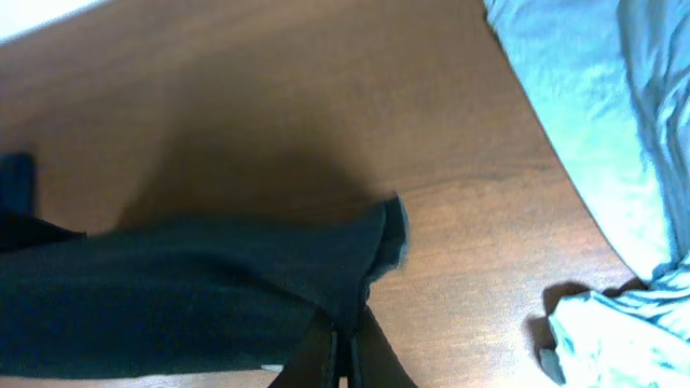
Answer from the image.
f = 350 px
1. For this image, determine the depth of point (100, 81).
Approximately 54.6 cm
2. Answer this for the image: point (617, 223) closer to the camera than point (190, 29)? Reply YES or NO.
YES
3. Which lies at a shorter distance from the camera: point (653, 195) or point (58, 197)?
Point (653, 195)
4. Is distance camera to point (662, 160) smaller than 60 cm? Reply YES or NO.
YES
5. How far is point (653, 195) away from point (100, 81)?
Approximately 75.6 cm
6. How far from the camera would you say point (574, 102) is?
Approximately 39.5 cm
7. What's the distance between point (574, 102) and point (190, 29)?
Approximately 52.5 cm
